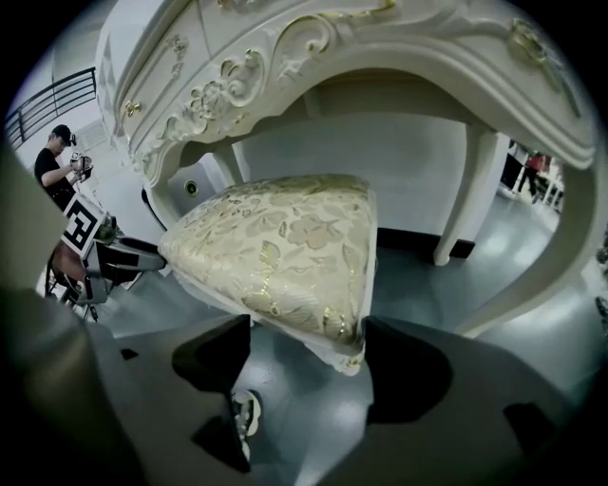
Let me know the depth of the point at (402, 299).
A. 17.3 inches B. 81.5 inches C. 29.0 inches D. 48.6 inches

A

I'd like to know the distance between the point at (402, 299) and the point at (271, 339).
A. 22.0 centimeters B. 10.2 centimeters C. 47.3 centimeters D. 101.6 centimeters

C

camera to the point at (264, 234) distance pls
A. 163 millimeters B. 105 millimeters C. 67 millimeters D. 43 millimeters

B

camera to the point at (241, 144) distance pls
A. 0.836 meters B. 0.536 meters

B

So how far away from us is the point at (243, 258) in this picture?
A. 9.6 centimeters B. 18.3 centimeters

A

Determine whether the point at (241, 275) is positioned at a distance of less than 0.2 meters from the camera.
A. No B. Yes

B

